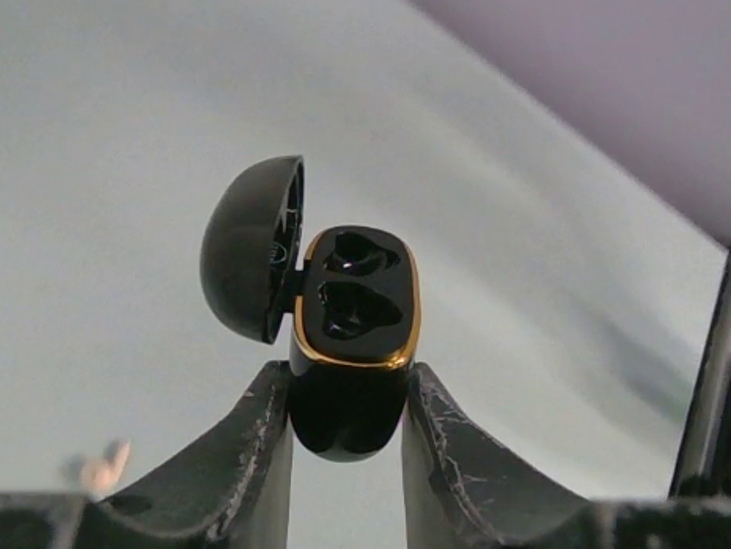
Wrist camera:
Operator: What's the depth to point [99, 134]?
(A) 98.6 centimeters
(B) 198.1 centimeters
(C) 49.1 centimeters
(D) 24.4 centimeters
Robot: C
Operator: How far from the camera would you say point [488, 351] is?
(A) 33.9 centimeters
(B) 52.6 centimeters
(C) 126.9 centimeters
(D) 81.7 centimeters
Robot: B
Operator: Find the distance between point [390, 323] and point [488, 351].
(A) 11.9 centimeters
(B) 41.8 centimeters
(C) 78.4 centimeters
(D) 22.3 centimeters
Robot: B
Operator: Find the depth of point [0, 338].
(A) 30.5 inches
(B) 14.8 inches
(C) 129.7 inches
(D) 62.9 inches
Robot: B
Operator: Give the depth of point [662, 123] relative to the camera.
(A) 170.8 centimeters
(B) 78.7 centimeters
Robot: B
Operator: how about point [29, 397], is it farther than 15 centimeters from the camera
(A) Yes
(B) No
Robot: A
